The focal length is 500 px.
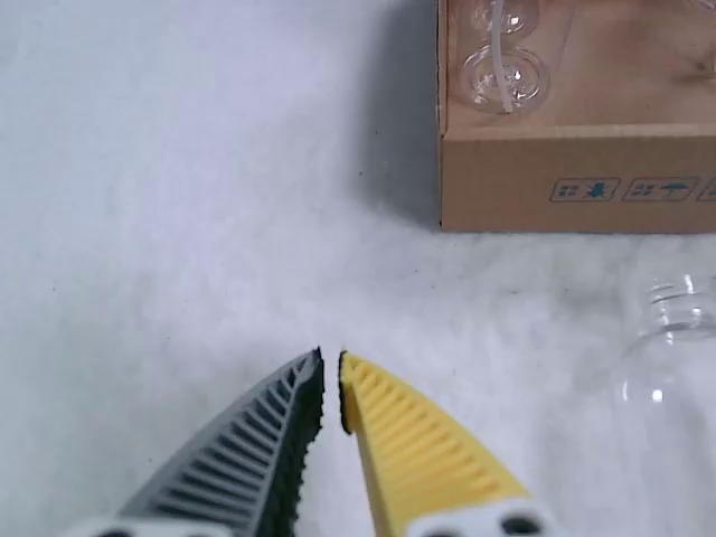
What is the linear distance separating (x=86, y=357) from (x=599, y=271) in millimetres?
197

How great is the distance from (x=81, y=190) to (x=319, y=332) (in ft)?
0.45

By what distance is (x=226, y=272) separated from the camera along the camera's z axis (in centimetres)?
20.6

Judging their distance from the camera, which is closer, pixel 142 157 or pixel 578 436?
pixel 578 436

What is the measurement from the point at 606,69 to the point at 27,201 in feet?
0.89

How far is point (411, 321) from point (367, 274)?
0.03 meters

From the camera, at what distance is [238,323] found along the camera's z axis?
0.19m

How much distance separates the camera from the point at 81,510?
0.546 feet

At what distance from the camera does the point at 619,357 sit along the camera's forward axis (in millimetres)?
174

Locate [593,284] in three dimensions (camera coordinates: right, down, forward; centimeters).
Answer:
(8.6, 0.6, 18.7)

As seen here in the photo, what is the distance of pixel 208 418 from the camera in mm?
177

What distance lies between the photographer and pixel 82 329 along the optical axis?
0.655 feet

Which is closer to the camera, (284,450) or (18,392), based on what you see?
(284,450)

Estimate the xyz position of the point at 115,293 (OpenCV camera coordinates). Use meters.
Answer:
(-0.099, 0.010, 0.206)

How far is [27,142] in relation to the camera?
0.834ft

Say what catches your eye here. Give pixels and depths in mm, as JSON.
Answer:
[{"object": "box", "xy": [570, 178], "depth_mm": 162}]

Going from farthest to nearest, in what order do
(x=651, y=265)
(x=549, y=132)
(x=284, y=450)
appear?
(x=651, y=265), (x=549, y=132), (x=284, y=450)

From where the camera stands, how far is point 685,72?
0.722 feet
